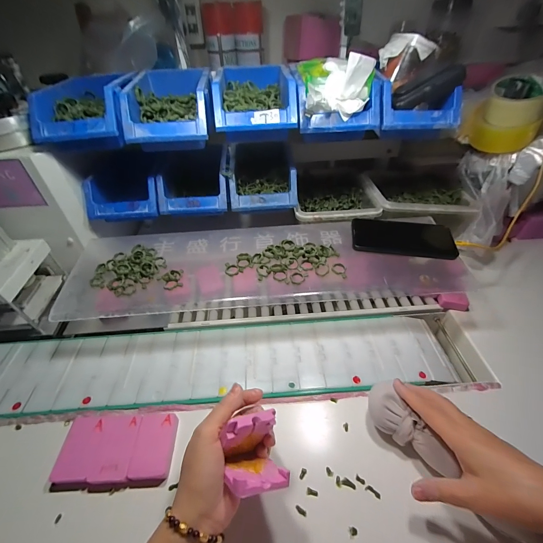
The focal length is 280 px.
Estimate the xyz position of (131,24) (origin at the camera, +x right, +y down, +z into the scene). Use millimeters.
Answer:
(-215, -379, 433)

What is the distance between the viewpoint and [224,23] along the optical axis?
0.606 metres

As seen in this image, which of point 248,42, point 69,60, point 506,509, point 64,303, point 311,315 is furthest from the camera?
point 69,60

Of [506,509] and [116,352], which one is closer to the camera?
[506,509]

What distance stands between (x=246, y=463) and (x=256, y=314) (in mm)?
247

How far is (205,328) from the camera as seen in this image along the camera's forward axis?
1.573 feet

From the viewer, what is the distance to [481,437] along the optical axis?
0.278 m

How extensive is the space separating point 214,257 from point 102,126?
0.252 meters

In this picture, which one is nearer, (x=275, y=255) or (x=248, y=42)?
(x=275, y=255)

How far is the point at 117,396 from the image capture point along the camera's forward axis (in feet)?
1.293

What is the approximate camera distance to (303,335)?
1.504 feet

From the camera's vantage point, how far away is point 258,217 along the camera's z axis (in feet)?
2.359

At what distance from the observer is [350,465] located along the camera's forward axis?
0.336 m

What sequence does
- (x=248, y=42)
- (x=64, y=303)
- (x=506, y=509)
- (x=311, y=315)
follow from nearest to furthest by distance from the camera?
1. (x=506, y=509)
2. (x=64, y=303)
3. (x=311, y=315)
4. (x=248, y=42)

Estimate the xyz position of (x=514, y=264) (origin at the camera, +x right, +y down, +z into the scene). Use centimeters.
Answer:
(50.9, -1.5, 59.0)

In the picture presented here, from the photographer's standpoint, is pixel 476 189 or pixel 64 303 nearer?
pixel 64 303

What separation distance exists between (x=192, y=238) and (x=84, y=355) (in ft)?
0.822

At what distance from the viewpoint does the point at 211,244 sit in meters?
0.488

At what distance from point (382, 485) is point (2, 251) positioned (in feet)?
2.136

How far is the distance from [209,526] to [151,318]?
13.43 inches

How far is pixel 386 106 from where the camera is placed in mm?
422

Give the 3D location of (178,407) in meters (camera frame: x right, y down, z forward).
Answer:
(-0.128, 0.188, 0.388)

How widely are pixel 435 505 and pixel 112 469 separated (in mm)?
363
